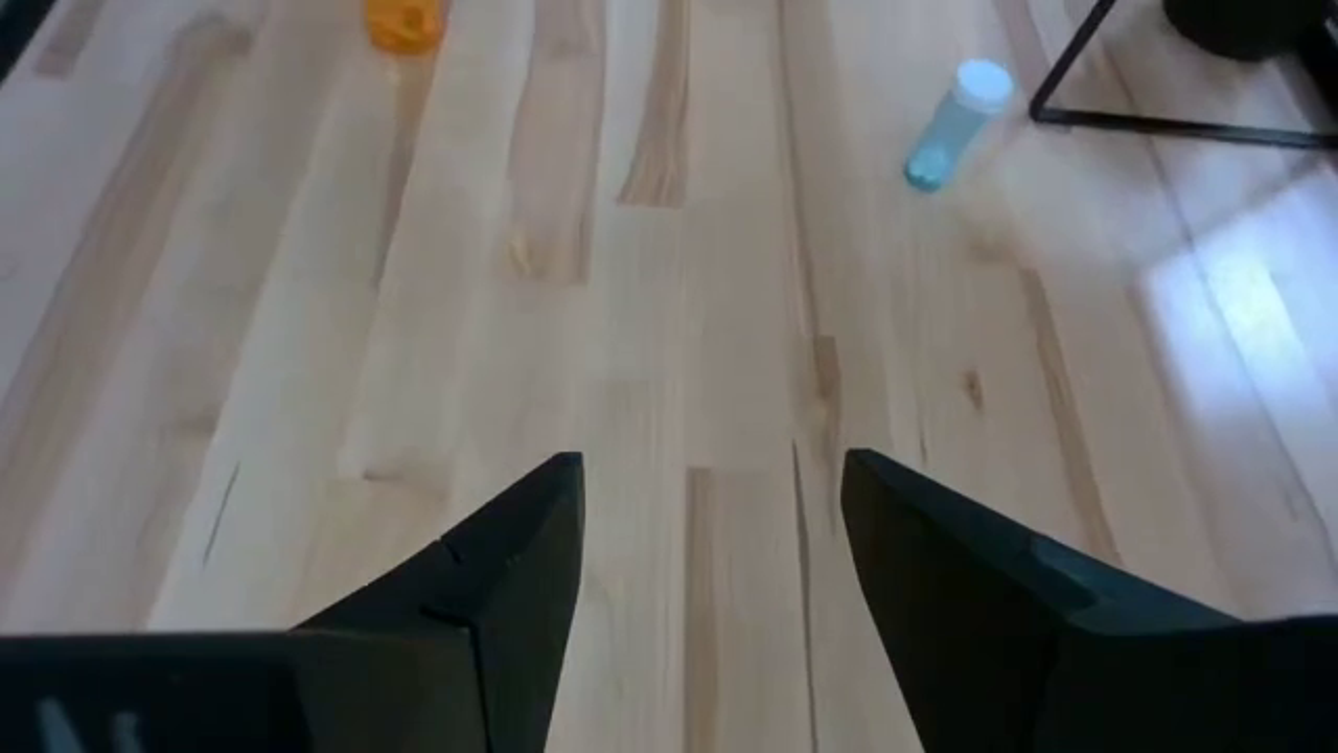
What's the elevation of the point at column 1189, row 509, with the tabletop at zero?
0.0 cm
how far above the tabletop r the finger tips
14.8 cm
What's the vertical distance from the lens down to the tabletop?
25.2 cm
